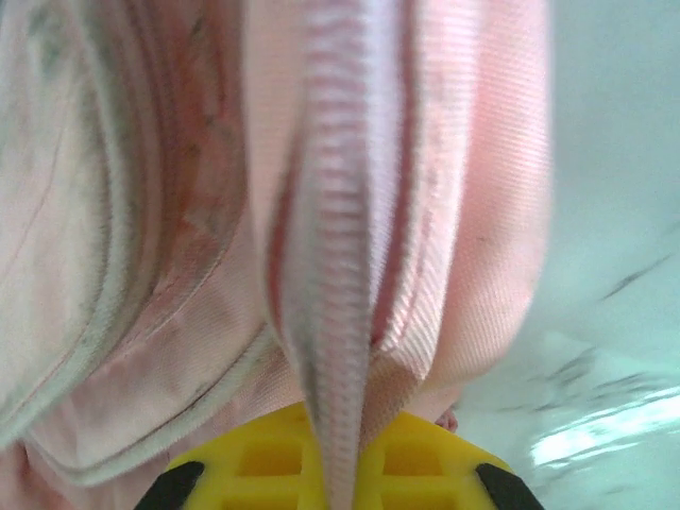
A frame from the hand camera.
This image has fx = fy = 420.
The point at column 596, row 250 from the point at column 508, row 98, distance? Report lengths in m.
approximately 0.038m
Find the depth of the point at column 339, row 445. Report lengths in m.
approximately 0.071m
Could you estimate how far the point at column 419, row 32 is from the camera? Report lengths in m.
approximately 0.072m
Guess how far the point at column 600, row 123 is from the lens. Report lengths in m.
approximately 0.080m
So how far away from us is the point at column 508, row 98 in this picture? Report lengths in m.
approximately 0.083m
